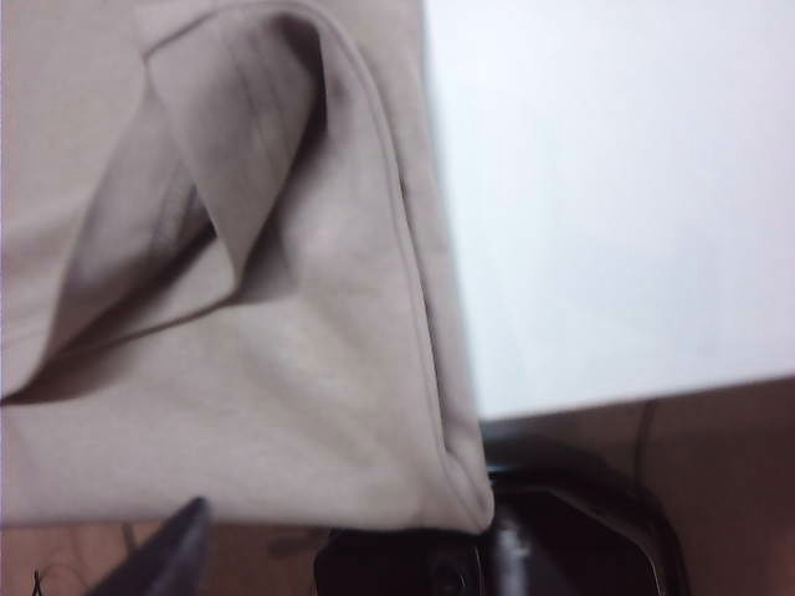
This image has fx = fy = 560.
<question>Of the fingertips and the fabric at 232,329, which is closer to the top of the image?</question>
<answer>the fabric at 232,329</answer>
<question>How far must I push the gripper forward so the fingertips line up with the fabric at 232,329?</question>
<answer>71 mm</answer>
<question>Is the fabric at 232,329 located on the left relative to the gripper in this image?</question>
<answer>yep</answer>
